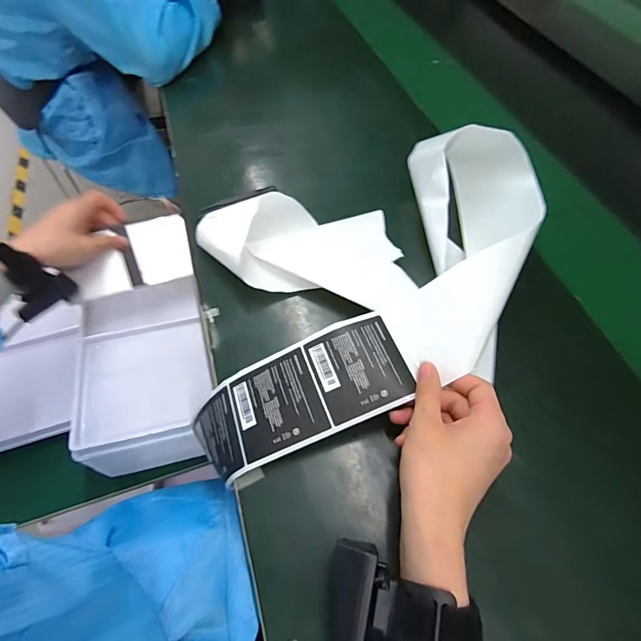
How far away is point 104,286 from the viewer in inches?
20.65

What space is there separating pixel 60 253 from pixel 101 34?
0.48m

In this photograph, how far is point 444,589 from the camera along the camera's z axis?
232mm

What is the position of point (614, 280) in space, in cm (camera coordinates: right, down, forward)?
(35.2, -4.8, 47.9)

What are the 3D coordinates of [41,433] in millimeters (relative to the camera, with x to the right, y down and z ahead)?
(-395, 160, 565)

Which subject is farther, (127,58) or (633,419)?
(127,58)

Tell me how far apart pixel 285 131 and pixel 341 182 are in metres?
0.17

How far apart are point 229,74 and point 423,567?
830 millimetres

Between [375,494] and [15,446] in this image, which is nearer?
[375,494]

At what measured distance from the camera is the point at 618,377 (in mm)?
376

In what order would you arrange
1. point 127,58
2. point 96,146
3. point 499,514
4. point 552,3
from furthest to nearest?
point 552,3 > point 96,146 > point 127,58 > point 499,514

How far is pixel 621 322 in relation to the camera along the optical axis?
0.47m

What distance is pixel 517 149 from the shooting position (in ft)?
1.54

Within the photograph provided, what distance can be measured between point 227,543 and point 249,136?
0.55 m

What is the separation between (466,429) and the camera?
282 mm

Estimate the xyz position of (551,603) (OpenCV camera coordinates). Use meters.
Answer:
(0.173, 0.212, 0.299)

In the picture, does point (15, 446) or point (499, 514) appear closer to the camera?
point (499, 514)

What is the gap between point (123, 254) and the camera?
0.54 metres

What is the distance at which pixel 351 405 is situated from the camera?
13.34 inches

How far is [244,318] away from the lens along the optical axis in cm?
43.6

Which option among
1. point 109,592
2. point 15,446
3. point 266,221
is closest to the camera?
point 109,592

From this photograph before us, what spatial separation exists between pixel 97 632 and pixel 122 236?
1.416 feet

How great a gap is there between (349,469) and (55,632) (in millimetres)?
224
